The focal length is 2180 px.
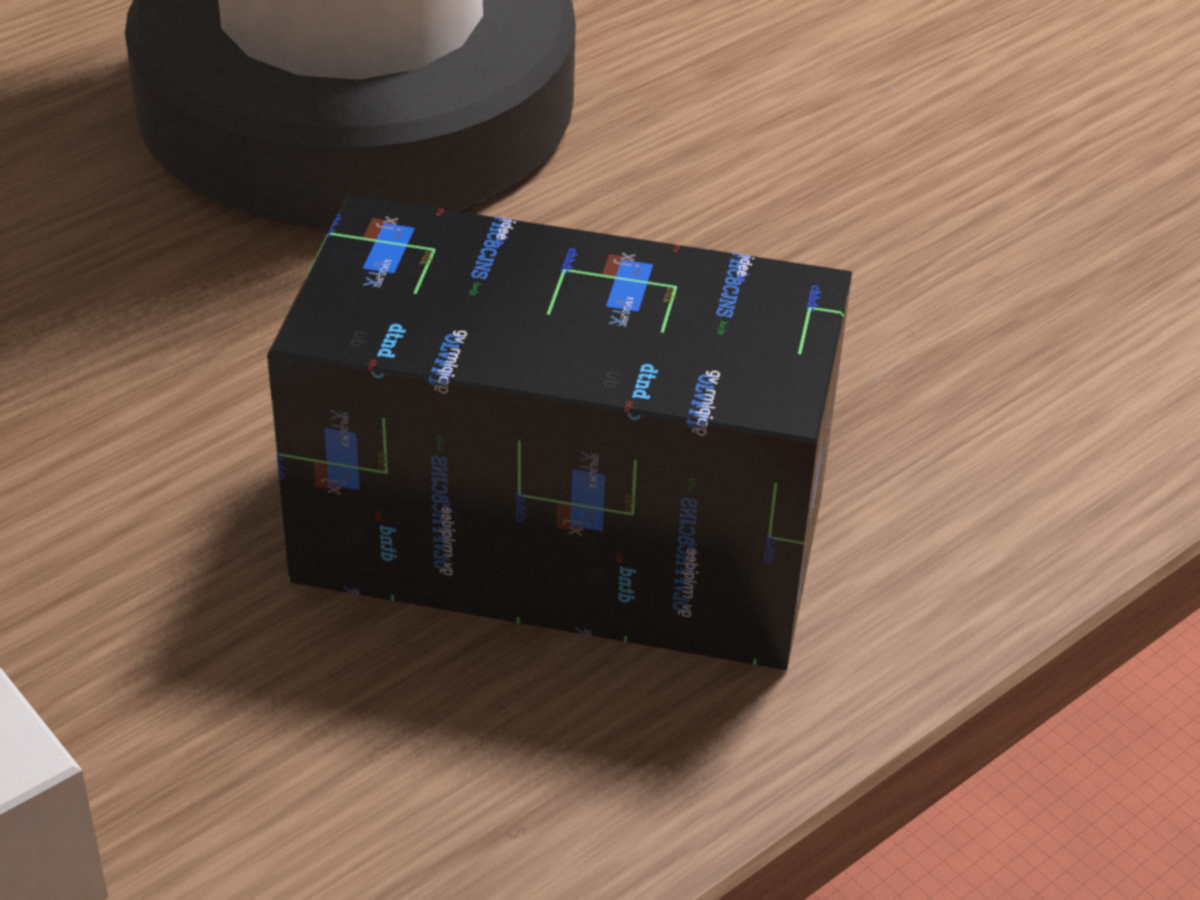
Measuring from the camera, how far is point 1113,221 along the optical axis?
0.636 m

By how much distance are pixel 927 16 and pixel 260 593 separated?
0.326 meters

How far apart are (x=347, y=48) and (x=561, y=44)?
6.5 centimetres

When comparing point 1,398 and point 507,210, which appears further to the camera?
point 507,210

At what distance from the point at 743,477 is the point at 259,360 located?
6.64 inches

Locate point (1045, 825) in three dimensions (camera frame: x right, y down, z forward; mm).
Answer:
(253, 214, 1239)

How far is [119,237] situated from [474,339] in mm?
182

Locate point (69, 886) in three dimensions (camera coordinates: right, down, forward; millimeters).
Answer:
(-107, 88, 441)

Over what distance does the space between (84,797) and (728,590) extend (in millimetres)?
148

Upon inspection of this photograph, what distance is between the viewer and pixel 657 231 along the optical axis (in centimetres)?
62.6

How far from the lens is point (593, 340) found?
0.476 m

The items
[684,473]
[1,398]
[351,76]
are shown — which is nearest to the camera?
[684,473]

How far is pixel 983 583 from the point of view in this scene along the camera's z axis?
0.527 meters

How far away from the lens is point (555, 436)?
1.538 feet

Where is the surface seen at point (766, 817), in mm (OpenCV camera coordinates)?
(36, 80, 473)

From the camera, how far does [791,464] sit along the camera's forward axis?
460 mm

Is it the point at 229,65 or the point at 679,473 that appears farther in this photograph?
the point at 229,65

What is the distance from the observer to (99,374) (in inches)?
22.56

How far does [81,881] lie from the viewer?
44.2 centimetres

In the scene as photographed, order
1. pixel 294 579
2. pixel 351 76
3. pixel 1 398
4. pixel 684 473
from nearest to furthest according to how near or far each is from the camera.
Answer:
1. pixel 684 473
2. pixel 294 579
3. pixel 1 398
4. pixel 351 76

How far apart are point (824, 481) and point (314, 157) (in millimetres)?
169

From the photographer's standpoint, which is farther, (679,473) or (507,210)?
(507,210)

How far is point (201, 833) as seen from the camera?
18.31 inches
